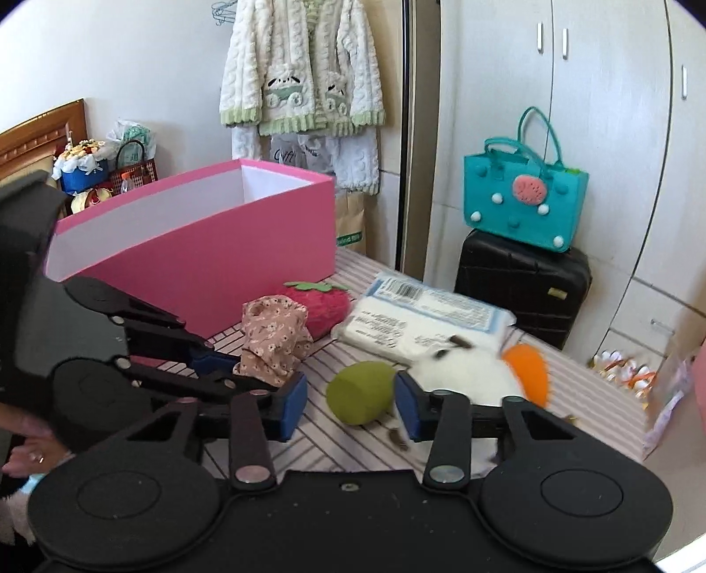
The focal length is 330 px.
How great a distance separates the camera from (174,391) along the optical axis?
0.438ft

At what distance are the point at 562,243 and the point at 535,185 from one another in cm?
15.0

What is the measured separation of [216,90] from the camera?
1.173 metres

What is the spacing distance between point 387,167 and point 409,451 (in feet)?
3.855

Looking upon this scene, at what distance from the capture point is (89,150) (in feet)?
2.669

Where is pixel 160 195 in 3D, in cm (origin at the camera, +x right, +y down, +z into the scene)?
(-23.5, -13.7, 34.6)

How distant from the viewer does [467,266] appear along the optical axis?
2.584ft

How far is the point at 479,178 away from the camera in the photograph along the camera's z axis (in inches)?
27.55

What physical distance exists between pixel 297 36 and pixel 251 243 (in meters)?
0.899

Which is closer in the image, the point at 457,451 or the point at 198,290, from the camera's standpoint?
the point at 457,451

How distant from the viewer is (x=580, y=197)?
601mm

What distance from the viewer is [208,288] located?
25.0 centimetres

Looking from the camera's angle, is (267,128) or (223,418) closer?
(223,418)

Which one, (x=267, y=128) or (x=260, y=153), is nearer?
(x=267, y=128)

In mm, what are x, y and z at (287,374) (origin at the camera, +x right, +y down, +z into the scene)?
(-38, 43, 199)

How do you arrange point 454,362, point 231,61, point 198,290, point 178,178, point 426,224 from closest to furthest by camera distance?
point 454,362
point 198,290
point 178,178
point 231,61
point 426,224

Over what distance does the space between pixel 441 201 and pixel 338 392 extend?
92.9 cm

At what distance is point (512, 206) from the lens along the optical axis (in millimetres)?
681

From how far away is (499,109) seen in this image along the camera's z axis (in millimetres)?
717

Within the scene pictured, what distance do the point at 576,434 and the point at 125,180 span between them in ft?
4.179

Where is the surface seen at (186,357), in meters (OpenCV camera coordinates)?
(-0.097, 0.031, 0.179)

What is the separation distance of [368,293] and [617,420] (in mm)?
250

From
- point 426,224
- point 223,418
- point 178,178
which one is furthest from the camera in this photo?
point 426,224
